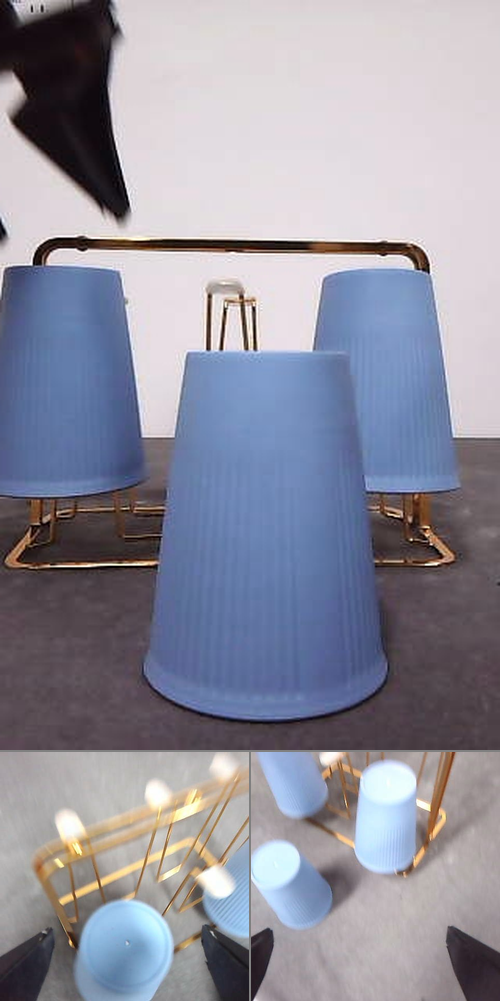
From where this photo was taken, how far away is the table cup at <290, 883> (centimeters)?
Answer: 26.3 cm
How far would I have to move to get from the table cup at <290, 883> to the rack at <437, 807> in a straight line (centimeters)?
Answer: 19.5 cm
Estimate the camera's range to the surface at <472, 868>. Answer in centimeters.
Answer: 37.5 cm
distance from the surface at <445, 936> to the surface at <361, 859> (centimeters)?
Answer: 14.6 cm
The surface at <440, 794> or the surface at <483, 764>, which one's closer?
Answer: The surface at <440, 794>
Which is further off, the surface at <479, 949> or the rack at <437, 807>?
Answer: The rack at <437, 807>
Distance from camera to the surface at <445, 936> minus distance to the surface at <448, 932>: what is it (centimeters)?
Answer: 21.2 cm
